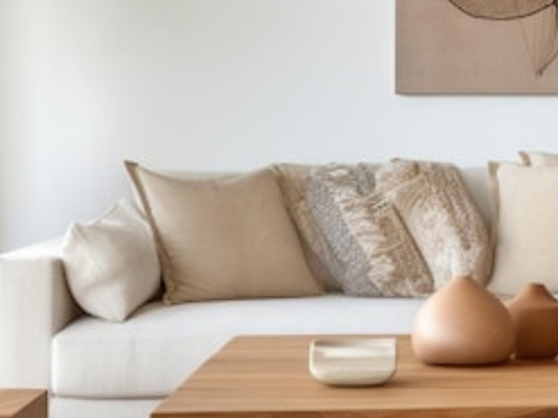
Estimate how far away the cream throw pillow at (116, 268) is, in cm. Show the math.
Opposite edges: (74, 224), (126, 320)
Physical size ≈ 28.9 cm
Size in the image = √((126 - 74)² + (320 - 224)²) = 109 px
Focal length ≈ 1690 px
Depth = focal length × physical size / size in the image = 1690 × 28.9 / 109 = 448.1 cm
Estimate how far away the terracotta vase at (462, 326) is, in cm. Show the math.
Opposite edges: (411, 329), (514, 329)
Physical size ≈ 19.0 cm
Size in the image = 514 - 411 = 103 px
Depth = focal length × physical size / size in the image = 1690 × 19.0 / 103 = 311.7 cm
